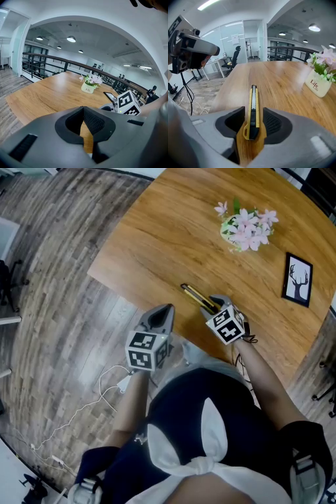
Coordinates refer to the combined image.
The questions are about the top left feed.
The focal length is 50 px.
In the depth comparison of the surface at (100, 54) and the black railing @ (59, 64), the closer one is the surface at (100, 54).
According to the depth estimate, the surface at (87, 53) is 4.92 m from the camera.
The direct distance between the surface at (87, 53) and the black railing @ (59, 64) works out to 3.87 m.
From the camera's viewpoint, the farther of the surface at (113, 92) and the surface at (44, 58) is the surface at (44, 58).
